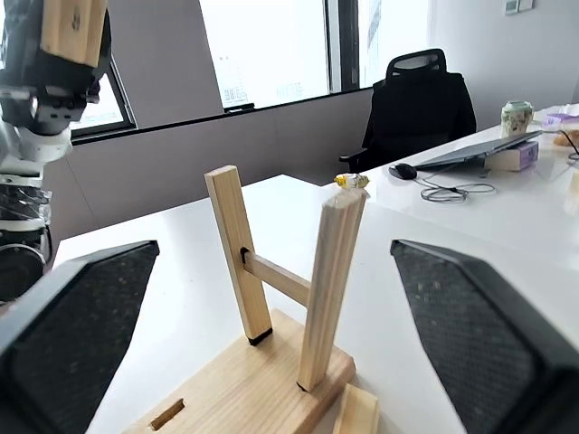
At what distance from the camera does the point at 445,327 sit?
6.9 centimetres

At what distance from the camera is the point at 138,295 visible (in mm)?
85

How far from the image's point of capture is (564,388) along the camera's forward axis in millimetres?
44

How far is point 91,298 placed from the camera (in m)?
0.065

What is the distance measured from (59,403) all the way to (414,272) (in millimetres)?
92

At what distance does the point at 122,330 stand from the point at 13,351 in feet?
0.095

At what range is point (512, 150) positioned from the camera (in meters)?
0.746

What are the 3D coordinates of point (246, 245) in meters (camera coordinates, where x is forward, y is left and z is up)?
(0.303, 0.043, -0.015)

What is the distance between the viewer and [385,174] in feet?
2.979

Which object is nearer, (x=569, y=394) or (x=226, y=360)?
(x=569, y=394)

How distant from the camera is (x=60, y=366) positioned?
5.5 cm

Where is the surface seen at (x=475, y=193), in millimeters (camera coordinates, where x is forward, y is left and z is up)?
(683, -472, 96)

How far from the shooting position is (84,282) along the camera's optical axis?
0.064m

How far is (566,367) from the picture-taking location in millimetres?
44

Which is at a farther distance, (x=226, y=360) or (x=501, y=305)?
(x=226, y=360)

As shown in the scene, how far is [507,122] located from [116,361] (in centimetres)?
119.1

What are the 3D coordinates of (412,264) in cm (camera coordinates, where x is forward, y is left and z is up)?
(8.5, -3.9, -1.0)

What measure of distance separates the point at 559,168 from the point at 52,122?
42.10 inches

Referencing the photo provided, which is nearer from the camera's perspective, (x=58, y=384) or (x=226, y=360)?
(x=58, y=384)
